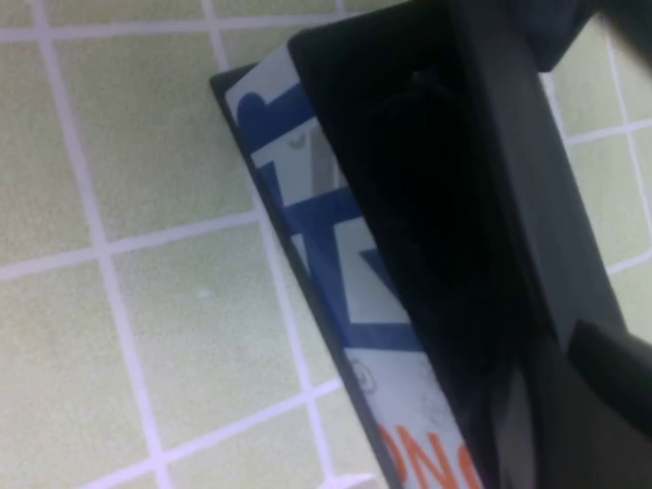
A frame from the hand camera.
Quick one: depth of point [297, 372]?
about 165 millimeters
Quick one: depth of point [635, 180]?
about 233 millimeters
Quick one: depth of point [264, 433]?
about 159 millimeters
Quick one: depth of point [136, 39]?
about 152 millimeters
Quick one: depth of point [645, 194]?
about 235 millimeters
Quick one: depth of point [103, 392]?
about 139 millimeters
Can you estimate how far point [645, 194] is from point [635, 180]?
about 7 millimeters
